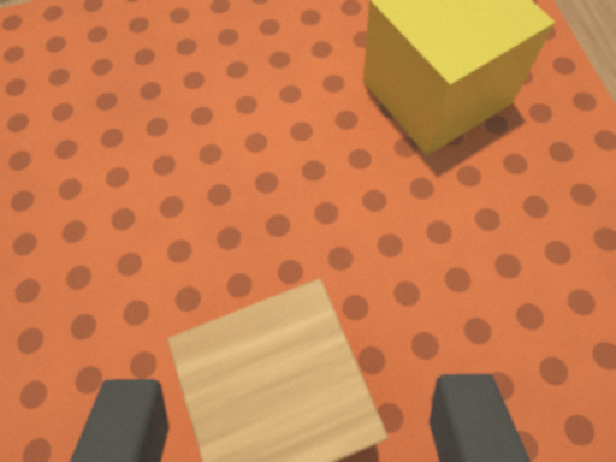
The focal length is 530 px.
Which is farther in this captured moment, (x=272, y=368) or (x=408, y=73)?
(x=408, y=73)

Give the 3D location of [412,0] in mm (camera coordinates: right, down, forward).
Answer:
(39, -87, 200)

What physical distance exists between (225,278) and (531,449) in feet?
0.42

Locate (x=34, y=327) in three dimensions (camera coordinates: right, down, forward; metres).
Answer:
(-0.108, 0.038, 0.208)

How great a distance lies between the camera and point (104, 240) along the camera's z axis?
0.22 meters

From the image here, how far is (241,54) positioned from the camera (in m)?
0.26

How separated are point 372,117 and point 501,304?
9.8 cm

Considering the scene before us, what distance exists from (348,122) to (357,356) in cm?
10.4

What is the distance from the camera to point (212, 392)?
5.83 inches

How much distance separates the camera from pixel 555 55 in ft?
0.81

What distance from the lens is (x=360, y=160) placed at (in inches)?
9.04

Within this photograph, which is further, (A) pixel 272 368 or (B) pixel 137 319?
(B) pixel 137 319

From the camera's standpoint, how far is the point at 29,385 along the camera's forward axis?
0.20 m

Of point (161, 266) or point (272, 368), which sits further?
point (161, 266)

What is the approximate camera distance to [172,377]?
0.20 m

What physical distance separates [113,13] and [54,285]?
143 mm

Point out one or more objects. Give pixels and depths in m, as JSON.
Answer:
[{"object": "cube", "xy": [450, 60], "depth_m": 0.188}, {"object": "block", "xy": [276, 383], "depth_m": 0.148}]

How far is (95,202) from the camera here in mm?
228
